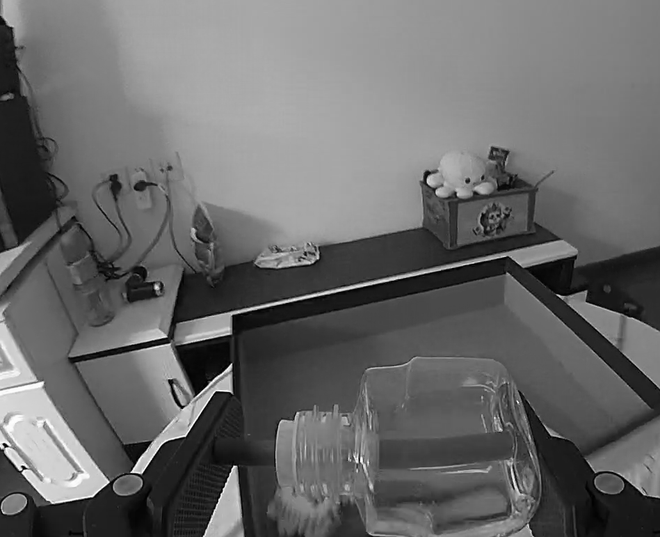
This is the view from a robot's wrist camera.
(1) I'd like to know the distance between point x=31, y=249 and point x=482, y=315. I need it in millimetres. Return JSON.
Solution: {"estimate_mm": 1002}
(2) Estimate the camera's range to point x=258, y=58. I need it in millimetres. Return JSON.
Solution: {"estimate_mm": 1108}
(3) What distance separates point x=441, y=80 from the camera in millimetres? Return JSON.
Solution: {"estimate_mm": 1234}
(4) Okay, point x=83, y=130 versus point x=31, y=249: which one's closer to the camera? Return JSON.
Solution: {"estimate": "point x=31, y=249"}
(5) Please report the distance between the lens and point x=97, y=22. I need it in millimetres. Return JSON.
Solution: {"estimate_mm": 953}
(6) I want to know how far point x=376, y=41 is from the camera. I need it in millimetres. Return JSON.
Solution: {"estimate_mm": 1146}
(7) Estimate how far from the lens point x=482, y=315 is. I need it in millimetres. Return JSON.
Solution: {"estimate_mm": 417}
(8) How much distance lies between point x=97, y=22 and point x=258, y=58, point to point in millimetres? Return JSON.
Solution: {"estimate_mm": 509}
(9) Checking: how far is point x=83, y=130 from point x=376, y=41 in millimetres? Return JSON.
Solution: {"estimate_mm": 908}
